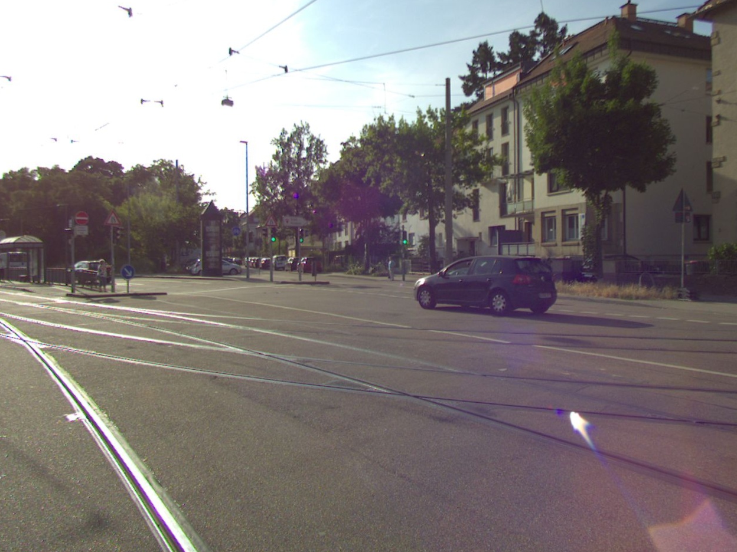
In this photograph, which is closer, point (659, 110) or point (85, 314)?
point (85, 314)

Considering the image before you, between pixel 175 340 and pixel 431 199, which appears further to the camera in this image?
pixel 431 199

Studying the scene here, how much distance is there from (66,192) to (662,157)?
62.4m

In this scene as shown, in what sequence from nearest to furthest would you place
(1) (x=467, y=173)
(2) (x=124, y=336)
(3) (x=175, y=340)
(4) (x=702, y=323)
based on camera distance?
1. (3) (x=175, y=340)
2. (2) (x=124, y=336)
3. (4) (x=702, y=323)
4. (1) (x=467, y=173)

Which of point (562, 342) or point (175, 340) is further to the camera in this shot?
point (175, 340)

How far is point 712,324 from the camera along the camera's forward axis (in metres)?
11.9

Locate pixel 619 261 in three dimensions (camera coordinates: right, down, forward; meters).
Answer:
(10.60, -0.61, 25.01)

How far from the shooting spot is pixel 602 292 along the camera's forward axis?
20.2m

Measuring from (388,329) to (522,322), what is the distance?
308cm

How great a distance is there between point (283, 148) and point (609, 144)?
53506 millimetres

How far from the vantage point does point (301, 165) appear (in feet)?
225

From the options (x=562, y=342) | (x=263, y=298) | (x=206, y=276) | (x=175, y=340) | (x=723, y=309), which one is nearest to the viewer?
(x=562, y=342)

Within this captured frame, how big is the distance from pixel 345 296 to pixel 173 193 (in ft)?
171

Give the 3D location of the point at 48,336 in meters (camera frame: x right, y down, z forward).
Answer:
(-6.06, 1.11, 11.16)

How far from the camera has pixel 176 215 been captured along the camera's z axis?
53.6 meters

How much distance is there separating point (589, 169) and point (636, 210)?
49.1 feet

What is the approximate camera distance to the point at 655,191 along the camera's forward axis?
33.8m

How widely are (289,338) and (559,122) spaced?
13.7 m

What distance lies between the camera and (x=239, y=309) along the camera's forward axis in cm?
1618

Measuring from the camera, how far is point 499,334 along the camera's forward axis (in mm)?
10666

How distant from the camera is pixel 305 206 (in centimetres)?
6966

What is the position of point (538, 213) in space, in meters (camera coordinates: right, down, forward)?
(10.56, -3.82, 36.63)

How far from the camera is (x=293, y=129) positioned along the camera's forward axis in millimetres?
69995
